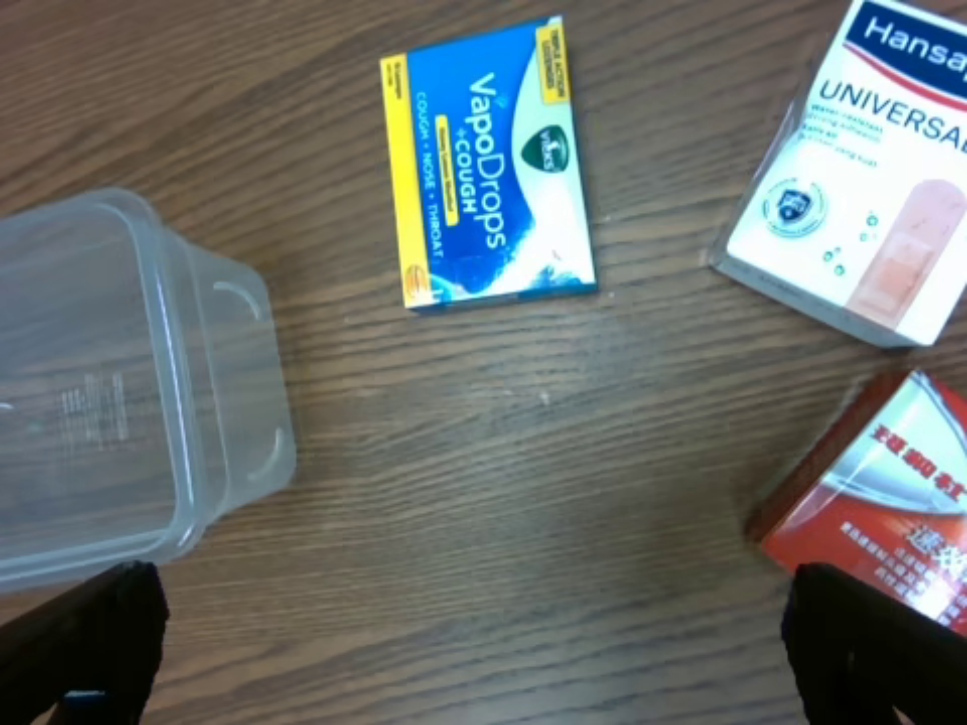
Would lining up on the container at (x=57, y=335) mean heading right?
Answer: no
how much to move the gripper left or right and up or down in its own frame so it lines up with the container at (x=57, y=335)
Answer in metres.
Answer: It's 0.220 m left and 0.061 m down in the gripper's frame.
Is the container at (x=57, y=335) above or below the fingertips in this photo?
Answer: In the photo, the container at (x=57, y=335) is above the fingertips.
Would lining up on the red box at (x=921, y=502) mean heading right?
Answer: yes
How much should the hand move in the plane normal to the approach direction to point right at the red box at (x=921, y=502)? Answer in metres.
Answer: The in-plane displacement from the gripper axis to the red box at (x=921, y=502) amounts to 0.160 m right and 0.070 m down.
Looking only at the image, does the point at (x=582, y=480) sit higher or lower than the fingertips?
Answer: In the image, the point at (x=582, y=480) appears higher than the fingertips.
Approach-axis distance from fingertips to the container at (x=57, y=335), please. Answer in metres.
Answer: 0.248 m.
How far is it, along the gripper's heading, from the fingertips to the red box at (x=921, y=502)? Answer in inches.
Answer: That'd be 4.6 in.
